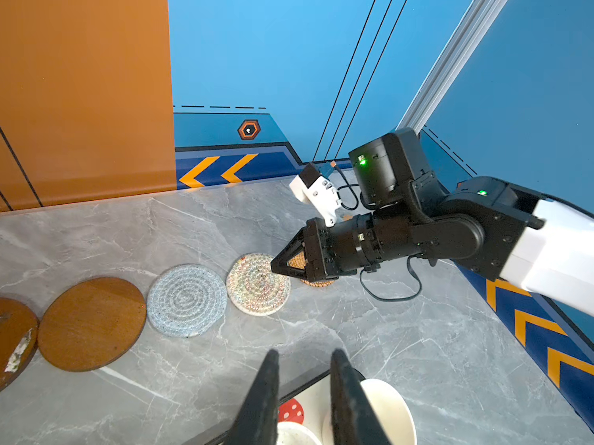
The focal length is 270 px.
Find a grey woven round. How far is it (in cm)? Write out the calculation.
Position in the image: (187, 299)
Endpoints: (186, 264), (186, 336)
Span in pixels = 336 - 264 = 72 px
Physical span ≈ 10.1 cm
Depth = focal length · physical span / span in pixels = 270 · 10.1 / 72 = 37.9 cm
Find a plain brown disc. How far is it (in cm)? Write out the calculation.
Position in the image: (92, 322)
Endpoints: (67, 290), (116, 359)
Span in pixels = √((116 - 67)² + (359 - 290)²) = 85 px
Physical span ≈ 11.0 cm
Depth = focal length · physical span / span in pixels = 270 · 11.0 / 85 = 34.9 cm
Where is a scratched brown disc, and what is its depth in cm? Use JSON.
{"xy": [2, 337], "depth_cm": 29.8}
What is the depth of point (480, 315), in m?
0.56
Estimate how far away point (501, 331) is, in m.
0.55
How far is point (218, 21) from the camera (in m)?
0.37
